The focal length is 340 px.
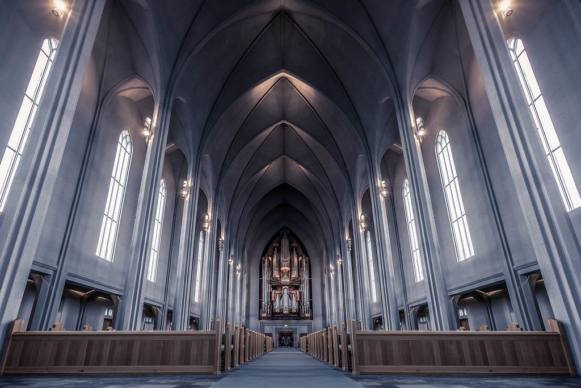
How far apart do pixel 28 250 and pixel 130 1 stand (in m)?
8.56

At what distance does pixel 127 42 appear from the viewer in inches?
464

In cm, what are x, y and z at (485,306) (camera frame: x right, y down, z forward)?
(752, 432, 1296)

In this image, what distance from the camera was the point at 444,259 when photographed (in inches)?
561

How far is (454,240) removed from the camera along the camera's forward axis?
44.5ft

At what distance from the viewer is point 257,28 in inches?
591

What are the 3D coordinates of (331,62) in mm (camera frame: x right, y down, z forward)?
(1909, -6083, 15625)

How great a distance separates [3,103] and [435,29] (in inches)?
509

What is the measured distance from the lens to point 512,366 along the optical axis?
19.1ft

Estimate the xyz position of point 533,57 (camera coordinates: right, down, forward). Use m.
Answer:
(6.53, -3.66, 9.05)

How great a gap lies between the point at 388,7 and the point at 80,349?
42.5 ft

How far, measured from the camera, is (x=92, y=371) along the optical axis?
5.96m

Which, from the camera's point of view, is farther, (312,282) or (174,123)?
(312,282)

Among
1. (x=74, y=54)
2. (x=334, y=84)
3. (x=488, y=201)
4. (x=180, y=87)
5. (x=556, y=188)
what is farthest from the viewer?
(x=334, y=84)

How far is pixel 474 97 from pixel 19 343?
14.2 meters

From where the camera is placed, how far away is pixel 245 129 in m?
20.0

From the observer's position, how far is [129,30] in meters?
11.4

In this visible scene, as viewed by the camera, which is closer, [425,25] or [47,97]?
[47,97]

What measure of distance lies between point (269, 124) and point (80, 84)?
14016mm

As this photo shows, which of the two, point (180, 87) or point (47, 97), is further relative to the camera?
point (180, 87)

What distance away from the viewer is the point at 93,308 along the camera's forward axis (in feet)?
44.8

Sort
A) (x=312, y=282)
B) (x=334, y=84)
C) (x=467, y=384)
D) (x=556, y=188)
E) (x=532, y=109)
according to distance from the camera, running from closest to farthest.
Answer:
(x=467, y=384)
(x=556, y=188)
(x=532, y=109)
(x=334, y=84)
(x=312, y=282)

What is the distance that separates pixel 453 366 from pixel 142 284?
825 centimetres
